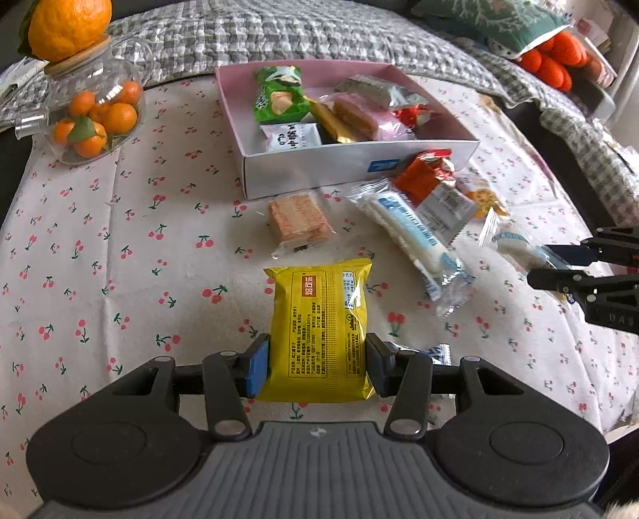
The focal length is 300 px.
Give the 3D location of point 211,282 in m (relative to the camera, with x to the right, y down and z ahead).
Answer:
(-0.074, 0.008, 0.200)

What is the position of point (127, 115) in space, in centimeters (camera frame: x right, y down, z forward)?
(-21.3, -17.5, 25.0)

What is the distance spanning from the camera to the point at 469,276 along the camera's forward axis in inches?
7.59

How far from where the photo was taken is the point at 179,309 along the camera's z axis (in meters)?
0.19

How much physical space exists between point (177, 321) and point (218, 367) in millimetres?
112

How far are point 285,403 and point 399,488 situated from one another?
0.443 feet

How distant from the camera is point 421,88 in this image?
31.7 centimetres

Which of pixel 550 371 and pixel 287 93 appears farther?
pixel 287 93

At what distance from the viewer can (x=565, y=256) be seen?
18.2 centimetres

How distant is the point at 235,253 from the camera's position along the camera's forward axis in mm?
214

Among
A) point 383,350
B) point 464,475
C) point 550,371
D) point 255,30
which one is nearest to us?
point 464,475

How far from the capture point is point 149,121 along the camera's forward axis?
0.29 metres

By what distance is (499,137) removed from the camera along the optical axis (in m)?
0.38

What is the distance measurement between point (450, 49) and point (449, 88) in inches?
5.47

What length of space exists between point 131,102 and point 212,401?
1.148ft

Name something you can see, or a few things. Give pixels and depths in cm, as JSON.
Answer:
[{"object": "wafer pack", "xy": [299, 219], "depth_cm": 21.1}, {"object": "yellow snack packet", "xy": [319, 327], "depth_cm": 14.2}, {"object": "pink-lined box", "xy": [351, 168], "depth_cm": 24.3}]

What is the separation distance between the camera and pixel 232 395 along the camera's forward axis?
73 millimetres

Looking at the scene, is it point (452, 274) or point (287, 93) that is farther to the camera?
point (287, 93)
